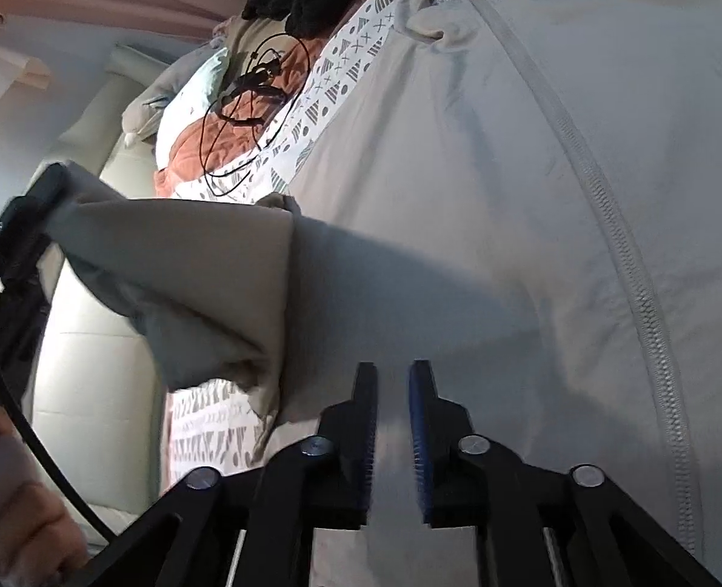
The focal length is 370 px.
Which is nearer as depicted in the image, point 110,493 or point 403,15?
point 403,15

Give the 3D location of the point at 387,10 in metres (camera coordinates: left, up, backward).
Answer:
(-0.027, 0.382, -0.398)

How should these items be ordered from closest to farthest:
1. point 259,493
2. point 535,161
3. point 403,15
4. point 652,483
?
point 259,493 → point 652,483 → point 535,161 → point 403,15

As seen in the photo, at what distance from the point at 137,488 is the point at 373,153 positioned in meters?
0.976

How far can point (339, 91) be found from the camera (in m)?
0.457

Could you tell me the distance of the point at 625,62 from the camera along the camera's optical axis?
132 millimetres

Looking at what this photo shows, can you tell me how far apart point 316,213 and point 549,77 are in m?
0.251

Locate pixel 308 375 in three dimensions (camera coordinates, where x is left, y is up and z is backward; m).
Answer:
(0.042, -0.066, -0.294)

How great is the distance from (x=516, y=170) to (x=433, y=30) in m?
0.203

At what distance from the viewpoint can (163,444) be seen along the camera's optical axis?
2.472 feet

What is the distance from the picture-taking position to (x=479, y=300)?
0.181 meters

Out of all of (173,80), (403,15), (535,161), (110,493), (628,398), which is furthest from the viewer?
(173,80)

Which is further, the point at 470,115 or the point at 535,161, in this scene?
the point at 470,115

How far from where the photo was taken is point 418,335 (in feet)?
0.695

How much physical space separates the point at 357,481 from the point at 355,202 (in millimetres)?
268

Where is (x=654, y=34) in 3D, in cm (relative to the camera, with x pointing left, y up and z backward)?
(-15.5, 13.9, -11.6)

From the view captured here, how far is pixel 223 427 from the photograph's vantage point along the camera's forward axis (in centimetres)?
44.5

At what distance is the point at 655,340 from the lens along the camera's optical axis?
10.7 centimetres

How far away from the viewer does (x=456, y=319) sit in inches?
7.52

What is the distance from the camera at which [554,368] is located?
0.456 ft

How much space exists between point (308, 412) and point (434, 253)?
0.156m

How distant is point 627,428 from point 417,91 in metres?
0.290

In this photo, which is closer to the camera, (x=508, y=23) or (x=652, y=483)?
(x=652, y=483)
